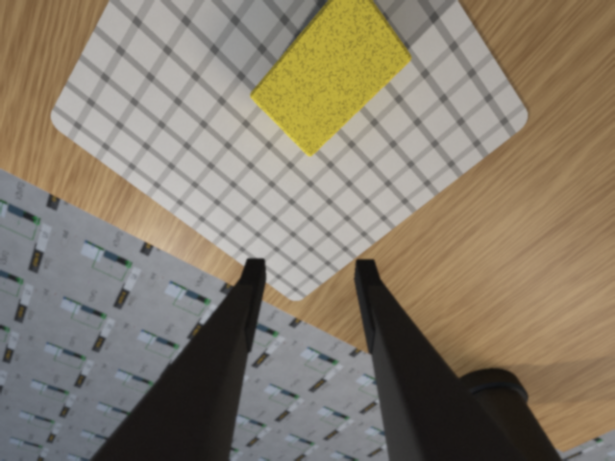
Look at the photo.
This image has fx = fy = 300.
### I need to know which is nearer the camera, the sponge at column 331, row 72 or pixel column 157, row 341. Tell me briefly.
Going with the sponge at column 331, row 72.

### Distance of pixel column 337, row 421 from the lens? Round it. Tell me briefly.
Somewhere near 190 cm.

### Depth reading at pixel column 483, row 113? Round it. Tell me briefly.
About 23 cm from the camera.

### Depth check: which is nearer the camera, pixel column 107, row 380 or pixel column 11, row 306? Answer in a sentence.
Pixel column 11, row 306 is nearer the lens.

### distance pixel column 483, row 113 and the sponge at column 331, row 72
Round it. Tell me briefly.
About 13 cm apart.

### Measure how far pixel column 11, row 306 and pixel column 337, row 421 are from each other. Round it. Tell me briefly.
Close to 188 cm.

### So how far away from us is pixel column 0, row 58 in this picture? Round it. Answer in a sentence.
That's 21 cm.

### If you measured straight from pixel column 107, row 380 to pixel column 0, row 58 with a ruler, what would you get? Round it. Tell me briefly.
Roughly 204 cm in a straight line.

